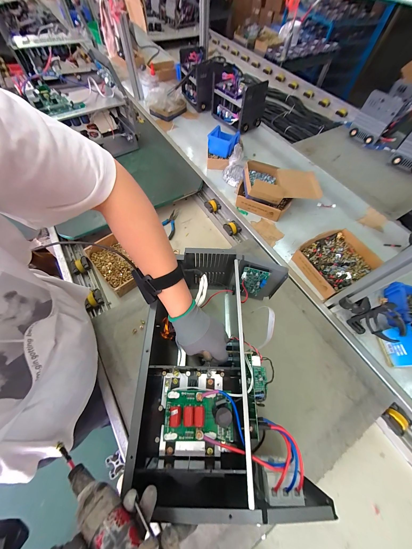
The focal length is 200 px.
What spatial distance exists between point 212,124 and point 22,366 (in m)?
1.33

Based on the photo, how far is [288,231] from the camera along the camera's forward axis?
0.77m

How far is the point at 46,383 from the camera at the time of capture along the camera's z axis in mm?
315

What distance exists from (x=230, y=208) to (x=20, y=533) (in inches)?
34.05

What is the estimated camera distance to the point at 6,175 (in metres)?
0.19

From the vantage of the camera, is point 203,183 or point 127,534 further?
point 203,183

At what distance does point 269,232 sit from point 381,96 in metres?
0.87

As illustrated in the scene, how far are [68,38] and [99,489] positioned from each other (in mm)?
1947

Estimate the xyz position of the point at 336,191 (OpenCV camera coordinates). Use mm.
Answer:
(556, -355, 864)

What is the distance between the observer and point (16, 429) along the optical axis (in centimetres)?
29.4

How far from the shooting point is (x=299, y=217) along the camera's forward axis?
0.80 meters

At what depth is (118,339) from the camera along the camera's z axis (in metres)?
0.56

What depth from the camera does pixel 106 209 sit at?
0.903 feet

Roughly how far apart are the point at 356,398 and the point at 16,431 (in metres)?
0.70

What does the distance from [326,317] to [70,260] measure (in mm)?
875

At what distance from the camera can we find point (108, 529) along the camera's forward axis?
222 millimetres

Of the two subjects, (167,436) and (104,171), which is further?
(167,436)

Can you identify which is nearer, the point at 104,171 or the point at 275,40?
the point at 104,171

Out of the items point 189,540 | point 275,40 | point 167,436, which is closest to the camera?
point 167,436

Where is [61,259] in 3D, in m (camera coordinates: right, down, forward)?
(-0.486, -0.050, 0.680)

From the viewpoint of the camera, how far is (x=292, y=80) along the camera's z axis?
56.15 inches

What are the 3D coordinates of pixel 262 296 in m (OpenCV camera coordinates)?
(0.176, 0.070, 0.627)

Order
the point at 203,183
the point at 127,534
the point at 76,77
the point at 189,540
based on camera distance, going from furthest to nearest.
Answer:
the point at 76,77 → the point at 203,183 → the point at 189,540 → the point at 127,534
